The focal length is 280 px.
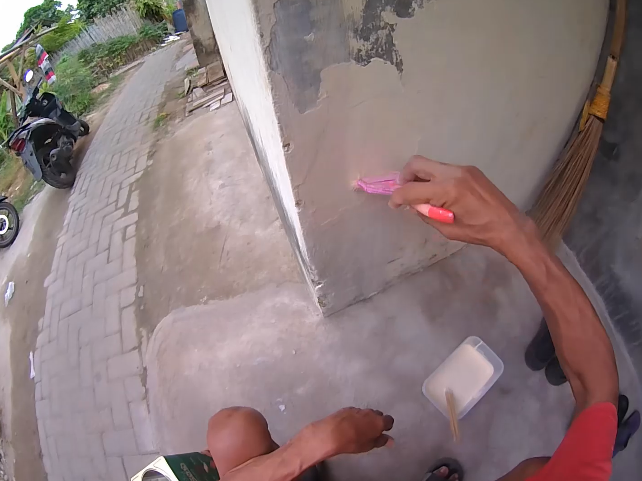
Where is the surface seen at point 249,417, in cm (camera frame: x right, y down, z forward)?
(-10.0, 24.5, 32.3)

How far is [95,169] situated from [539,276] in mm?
2779

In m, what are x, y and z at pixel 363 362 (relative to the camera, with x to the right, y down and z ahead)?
(0.113, 0.325, 0.690)

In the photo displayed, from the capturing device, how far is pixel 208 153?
1.474 meters

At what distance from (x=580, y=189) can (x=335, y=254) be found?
757mm

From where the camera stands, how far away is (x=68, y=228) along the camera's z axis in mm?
1414

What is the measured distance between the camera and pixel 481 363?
58.2cm

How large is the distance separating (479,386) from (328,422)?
50.2 centimetres

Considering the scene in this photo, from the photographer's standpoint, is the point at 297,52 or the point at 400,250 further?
the point at 400,250

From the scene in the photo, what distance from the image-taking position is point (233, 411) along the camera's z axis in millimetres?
332

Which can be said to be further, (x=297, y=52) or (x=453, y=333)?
(x=453, y=333)

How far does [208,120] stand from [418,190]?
1.986 metres

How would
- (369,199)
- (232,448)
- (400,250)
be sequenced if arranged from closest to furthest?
(232,448), (369,199), (400,250)

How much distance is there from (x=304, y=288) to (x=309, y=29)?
782 mm

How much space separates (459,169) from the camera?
9.37 inches

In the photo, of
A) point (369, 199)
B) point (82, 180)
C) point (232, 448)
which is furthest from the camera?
point (82, 180)

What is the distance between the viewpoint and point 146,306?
976mm

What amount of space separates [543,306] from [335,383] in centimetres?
58.8

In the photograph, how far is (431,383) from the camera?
574 millimetres

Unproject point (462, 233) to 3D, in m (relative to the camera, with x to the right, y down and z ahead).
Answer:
(0.139, -0.009, 0.251)

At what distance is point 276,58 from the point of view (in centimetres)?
22.0

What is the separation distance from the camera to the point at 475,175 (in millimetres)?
242

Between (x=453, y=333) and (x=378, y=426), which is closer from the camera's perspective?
(x=378, y=426)
